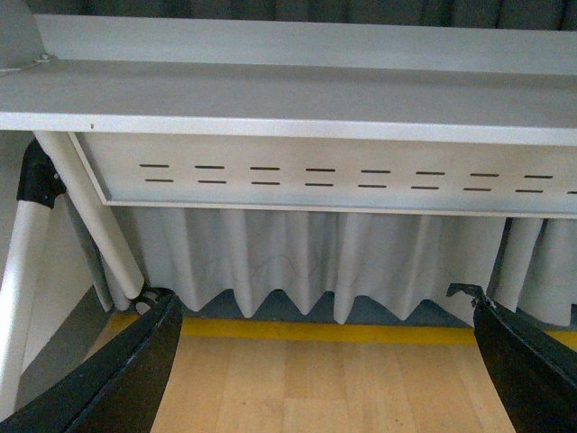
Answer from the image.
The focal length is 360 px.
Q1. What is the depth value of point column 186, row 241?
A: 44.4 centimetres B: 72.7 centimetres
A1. B

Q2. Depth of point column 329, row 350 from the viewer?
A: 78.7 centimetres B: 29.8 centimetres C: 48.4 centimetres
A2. A

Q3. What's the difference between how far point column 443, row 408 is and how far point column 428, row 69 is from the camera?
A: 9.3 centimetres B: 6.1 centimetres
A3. A

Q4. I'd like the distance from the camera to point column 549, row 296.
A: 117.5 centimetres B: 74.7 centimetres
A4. B

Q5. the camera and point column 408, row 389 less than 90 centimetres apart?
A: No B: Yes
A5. B

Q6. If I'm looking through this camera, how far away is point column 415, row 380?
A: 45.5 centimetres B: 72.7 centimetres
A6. B

